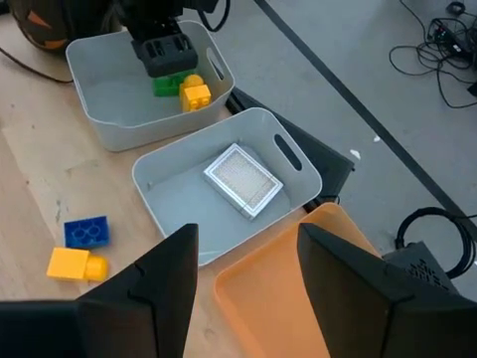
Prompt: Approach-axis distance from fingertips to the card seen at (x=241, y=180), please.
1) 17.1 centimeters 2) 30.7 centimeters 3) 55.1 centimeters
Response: 2

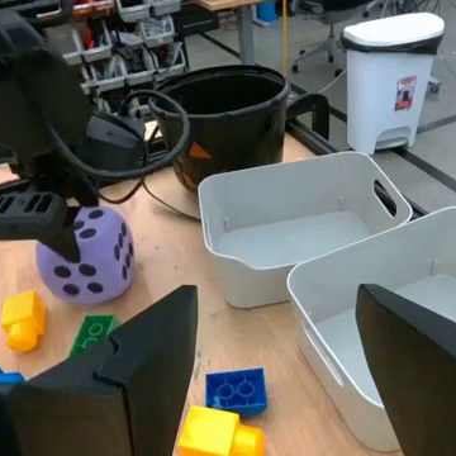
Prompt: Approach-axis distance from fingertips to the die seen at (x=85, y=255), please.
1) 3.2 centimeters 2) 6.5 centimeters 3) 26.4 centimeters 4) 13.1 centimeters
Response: 3

